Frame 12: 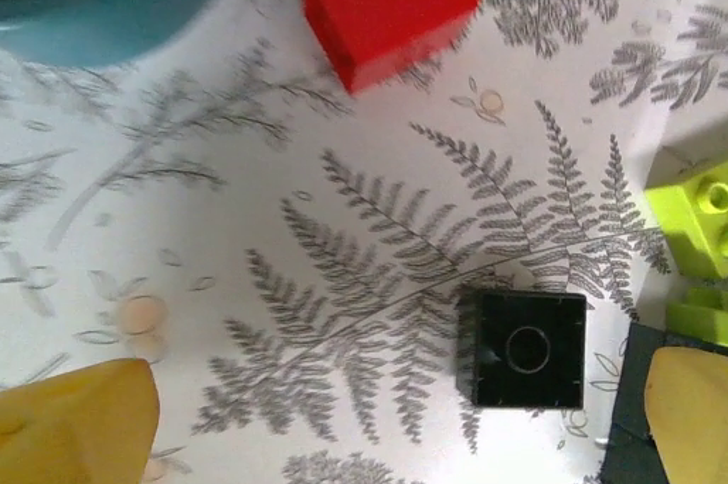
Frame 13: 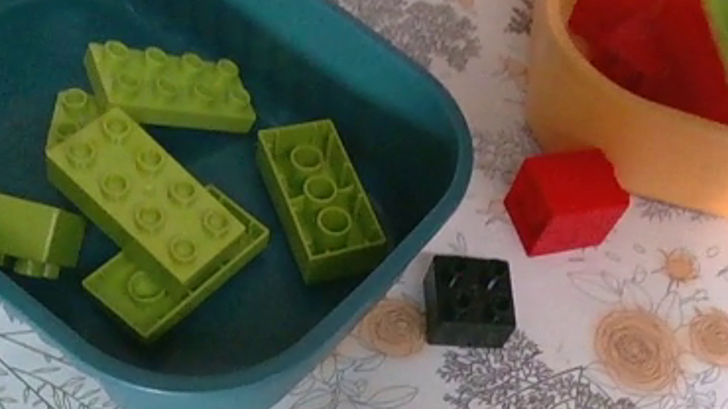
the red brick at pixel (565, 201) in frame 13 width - 5.2 centimetres
